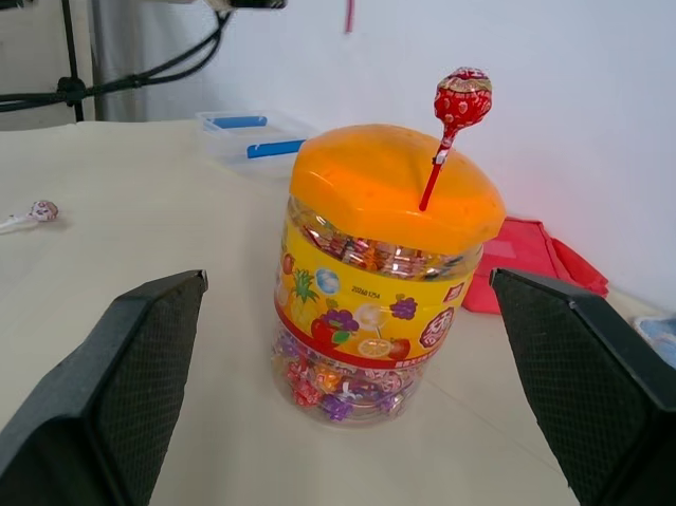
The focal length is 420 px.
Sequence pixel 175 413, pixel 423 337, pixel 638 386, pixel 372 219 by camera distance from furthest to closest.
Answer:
pixel 423 337 > pixel 372 219 > pixel 175 413 > pixel 638 386

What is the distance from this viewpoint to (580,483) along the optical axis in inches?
2.69

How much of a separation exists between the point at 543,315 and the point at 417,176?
0.559ft

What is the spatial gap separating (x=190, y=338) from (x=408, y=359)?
231 mm

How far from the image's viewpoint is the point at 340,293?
0.874 feet

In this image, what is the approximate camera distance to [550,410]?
7.6cm

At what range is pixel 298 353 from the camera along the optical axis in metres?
0.319

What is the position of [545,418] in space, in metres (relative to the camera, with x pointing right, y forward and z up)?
(0.039, 0.078, -0.031)

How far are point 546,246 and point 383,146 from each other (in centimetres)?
46.3

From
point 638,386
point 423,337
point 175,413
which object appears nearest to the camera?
point 638,386

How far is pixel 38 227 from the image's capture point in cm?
46.0

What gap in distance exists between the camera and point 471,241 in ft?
0.793

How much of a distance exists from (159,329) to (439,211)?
7.19 inches

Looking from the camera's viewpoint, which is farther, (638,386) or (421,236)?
(421,236)

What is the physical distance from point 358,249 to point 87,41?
1.135 m

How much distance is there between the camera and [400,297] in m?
0.259

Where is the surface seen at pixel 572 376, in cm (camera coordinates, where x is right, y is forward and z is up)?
(3.9, 7.0, -2.1)

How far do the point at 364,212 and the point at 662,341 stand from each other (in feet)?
1.462

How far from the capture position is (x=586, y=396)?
0.067 meters

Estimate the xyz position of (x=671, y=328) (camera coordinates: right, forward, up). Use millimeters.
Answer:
(433, 545, -98)

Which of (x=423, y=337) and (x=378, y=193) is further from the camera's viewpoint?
(x=423, y=337)

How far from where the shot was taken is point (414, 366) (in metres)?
0.308

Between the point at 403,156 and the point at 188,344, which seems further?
the point at 403,156
